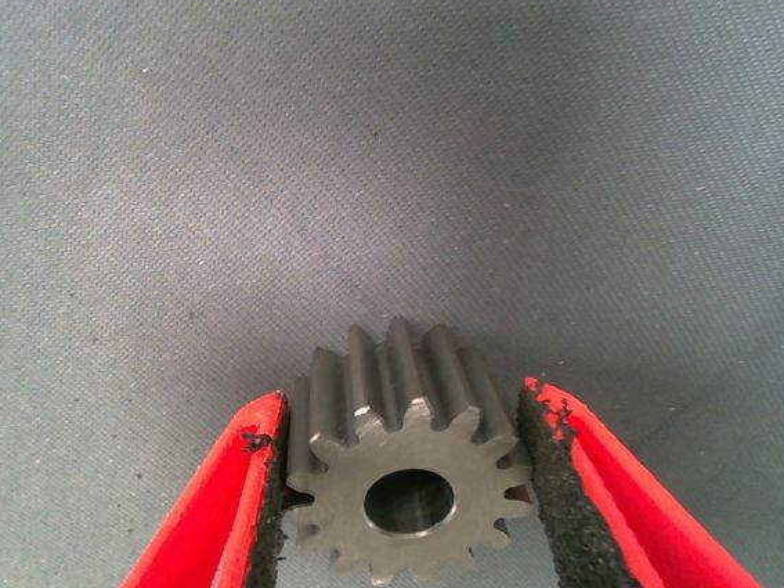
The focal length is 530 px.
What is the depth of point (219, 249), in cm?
9.6
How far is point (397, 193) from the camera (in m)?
0.094
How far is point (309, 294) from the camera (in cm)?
10.0
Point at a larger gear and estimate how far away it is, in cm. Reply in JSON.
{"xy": [408, 457], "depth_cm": 7.9}
